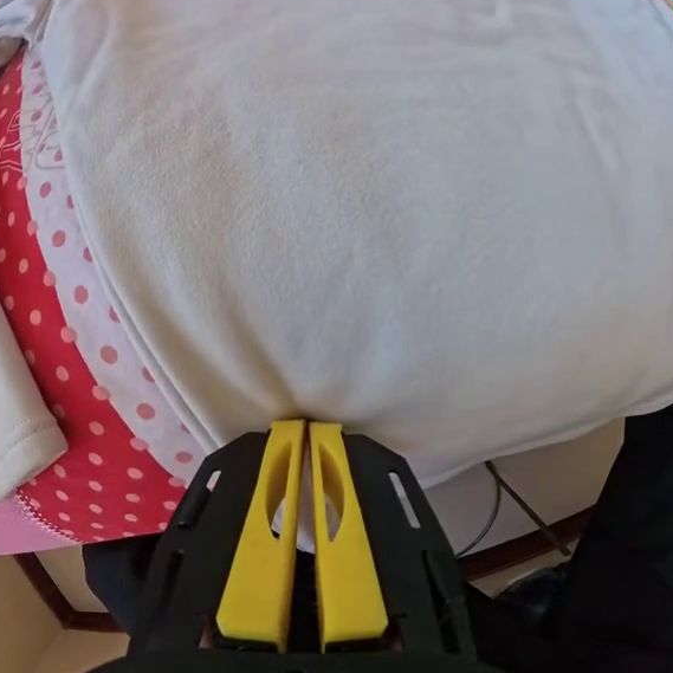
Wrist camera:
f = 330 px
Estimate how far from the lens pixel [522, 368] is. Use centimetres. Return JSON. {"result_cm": 13.2}
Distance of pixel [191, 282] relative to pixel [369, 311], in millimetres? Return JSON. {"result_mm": 65}
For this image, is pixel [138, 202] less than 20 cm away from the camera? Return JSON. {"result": true}
